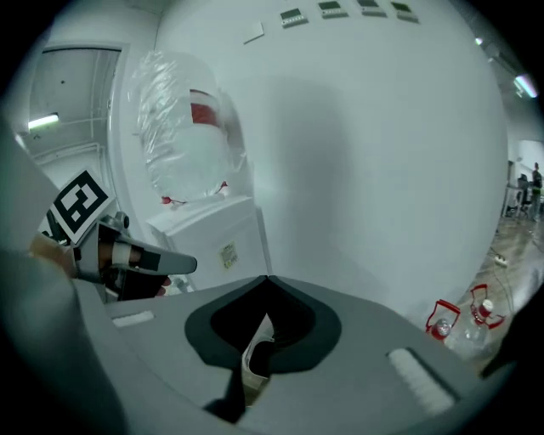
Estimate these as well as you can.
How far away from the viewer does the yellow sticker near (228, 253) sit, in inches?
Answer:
12.6
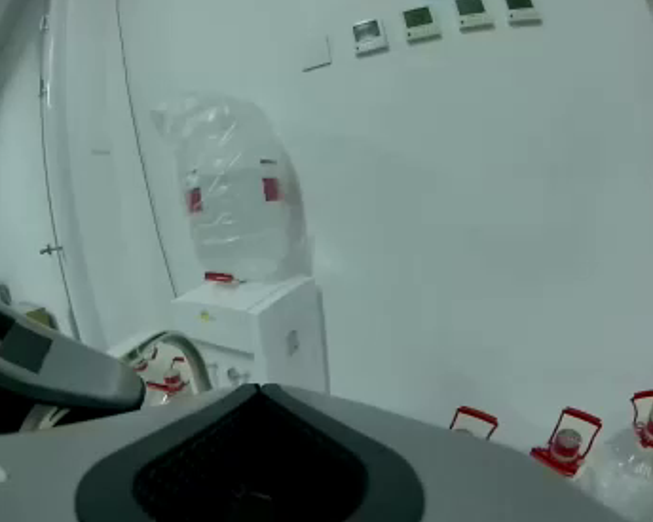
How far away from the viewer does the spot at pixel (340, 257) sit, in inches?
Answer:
30.3
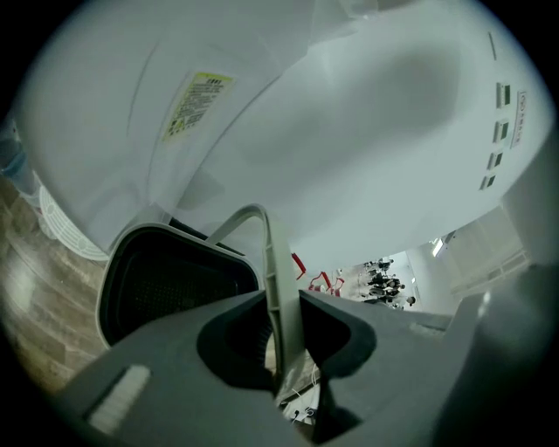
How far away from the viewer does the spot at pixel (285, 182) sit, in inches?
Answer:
13.6
